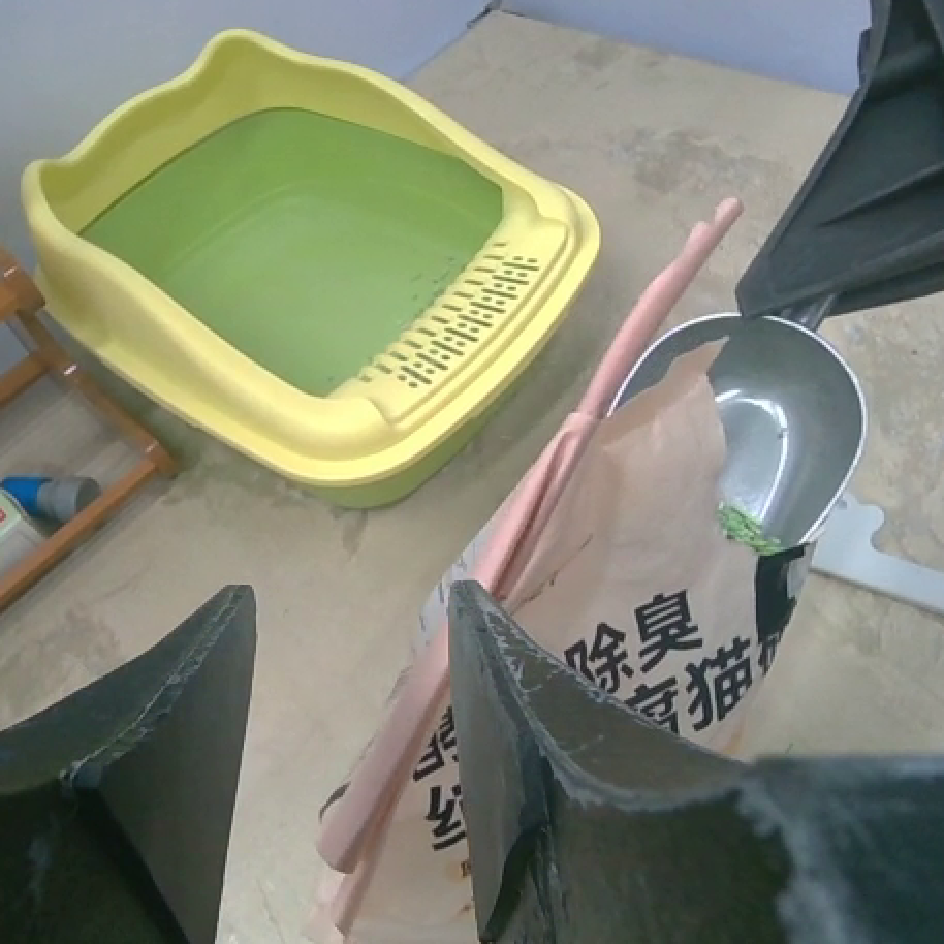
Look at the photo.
1. For a narrow frame that holds only half the photo, left or right, which half should go in so the greenish litter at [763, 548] is included?
Right
2. If the left half of the photo were blacked out, could you still see the greenish litter?
Yes
